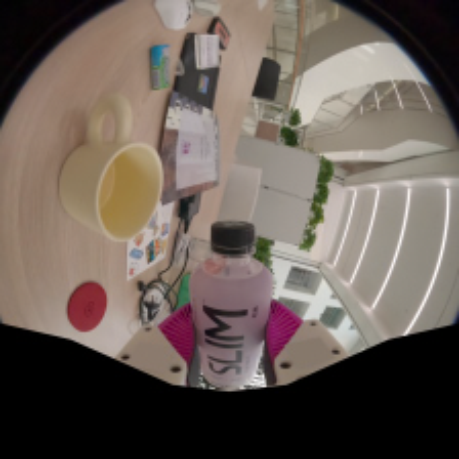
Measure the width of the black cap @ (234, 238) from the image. The black cap @ (234, 238) is approximately 2.2 centimetres in width.
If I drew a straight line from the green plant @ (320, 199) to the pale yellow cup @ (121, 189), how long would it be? The direct distance between the green plant @ (320, 199) and the pale yellow cup @ (121, 189) works out to 306.4 centimetres.
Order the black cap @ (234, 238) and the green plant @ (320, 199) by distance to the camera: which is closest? Depth-wise, of the black cap @ (234, 238) and the green plant @ (320, 199), the nearer is the black cap.
